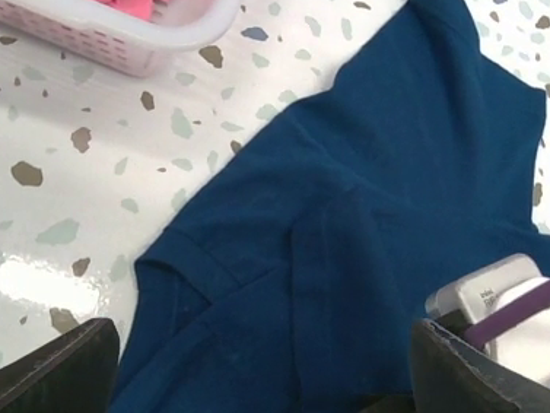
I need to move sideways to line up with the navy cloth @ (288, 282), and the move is 0.006 m to the right.
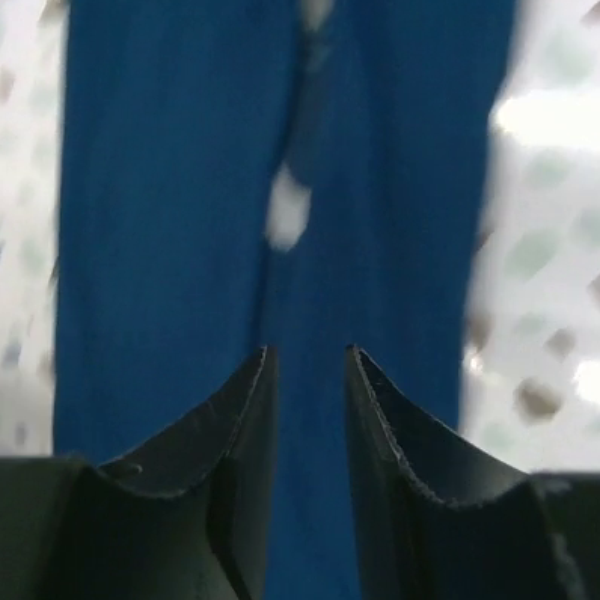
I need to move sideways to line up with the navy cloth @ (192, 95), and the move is 0.055 m to the left.
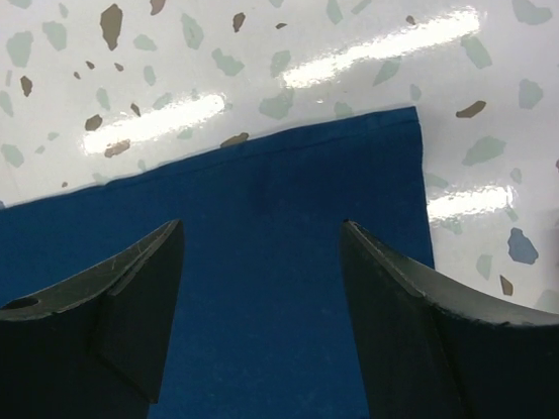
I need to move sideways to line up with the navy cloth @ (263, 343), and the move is 0.001 m to the right.
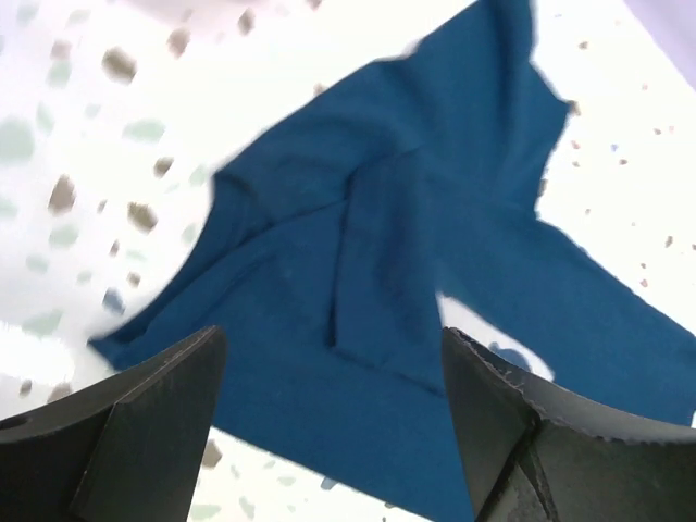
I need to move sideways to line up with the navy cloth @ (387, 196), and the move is 0.035 m to the right.
